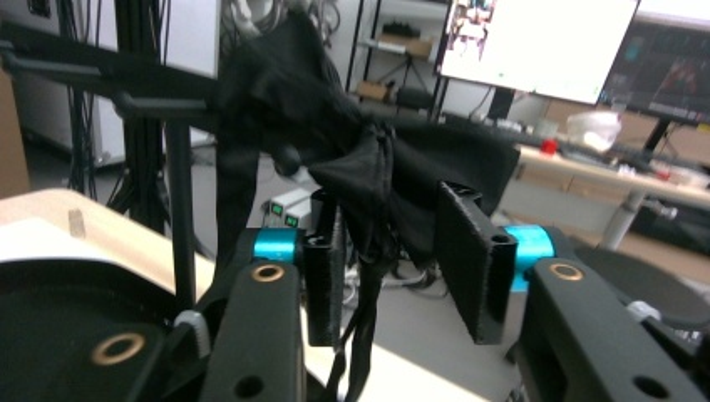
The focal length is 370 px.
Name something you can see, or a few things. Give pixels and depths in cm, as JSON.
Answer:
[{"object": "cloth", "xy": [335, 126], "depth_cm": 11.4}]

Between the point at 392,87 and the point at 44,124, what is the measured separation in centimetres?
231.7

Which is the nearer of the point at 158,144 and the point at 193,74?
the point at 193,74

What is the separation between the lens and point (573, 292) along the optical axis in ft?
0.199

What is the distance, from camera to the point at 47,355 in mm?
230

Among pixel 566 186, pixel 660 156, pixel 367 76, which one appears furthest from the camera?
pixel 367 76

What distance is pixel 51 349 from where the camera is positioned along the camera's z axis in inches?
9.23

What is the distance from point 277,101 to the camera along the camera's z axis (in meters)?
0.115

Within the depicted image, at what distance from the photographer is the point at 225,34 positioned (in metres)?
2.385

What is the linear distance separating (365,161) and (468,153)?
4.2 cm

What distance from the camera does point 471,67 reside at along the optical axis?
137.8 centimetres

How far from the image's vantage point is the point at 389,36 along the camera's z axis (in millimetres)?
2828

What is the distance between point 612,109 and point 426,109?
1.446m

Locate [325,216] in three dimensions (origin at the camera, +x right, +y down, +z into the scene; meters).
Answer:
(-0.007, 0.004, 0.093)

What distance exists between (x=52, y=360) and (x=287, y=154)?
0.229 meters

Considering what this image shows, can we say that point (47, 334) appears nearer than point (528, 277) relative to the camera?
No

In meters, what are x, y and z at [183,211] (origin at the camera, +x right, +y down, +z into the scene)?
(-0.095, 0.006, 0.200)

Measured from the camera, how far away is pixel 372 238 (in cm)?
10.9
